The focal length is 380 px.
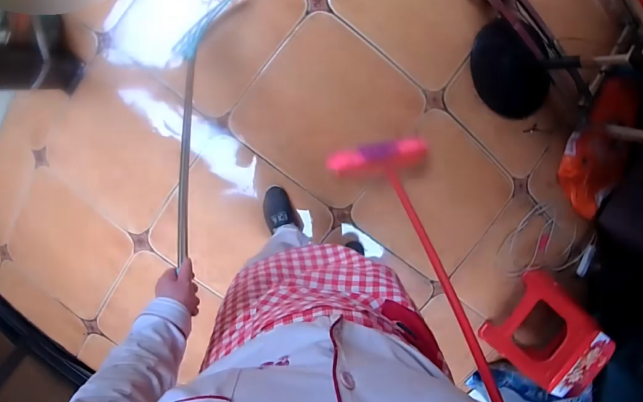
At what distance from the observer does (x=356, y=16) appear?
1122mm

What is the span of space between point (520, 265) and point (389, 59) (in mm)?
968

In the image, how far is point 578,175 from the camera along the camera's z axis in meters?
1.205

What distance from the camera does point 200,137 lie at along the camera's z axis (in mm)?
1255

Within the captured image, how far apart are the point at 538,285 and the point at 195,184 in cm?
138.1

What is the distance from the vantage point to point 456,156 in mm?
1267

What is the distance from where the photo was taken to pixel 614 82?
3.695 ft

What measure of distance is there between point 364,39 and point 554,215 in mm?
1048

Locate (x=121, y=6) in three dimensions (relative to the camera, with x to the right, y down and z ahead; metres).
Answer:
(-0.706, -0.667, 1.074)

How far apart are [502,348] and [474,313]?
21.0 centimetres

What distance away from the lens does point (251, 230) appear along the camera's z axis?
125.4 centimetres

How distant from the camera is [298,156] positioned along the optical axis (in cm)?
120.6

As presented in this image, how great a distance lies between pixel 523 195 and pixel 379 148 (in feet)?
2.148

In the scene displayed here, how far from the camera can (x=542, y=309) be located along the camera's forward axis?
143.7cm

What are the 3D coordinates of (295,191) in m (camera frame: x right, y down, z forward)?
(-0.082, -0.029, 1.231)

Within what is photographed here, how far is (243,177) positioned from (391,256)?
22.91 inches

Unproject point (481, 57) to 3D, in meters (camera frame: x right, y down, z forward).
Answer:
(0.550, -0.479, 1.153)

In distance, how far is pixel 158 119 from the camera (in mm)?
1203
